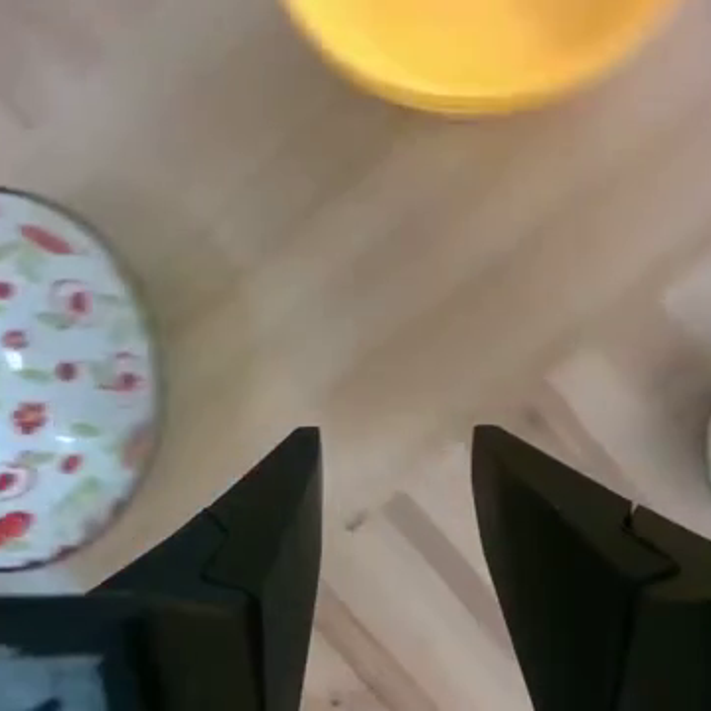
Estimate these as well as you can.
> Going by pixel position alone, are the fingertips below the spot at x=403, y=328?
yes
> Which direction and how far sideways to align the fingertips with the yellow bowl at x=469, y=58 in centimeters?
2.8 right
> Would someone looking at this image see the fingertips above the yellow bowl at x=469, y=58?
no
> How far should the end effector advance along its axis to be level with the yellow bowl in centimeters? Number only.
13.4
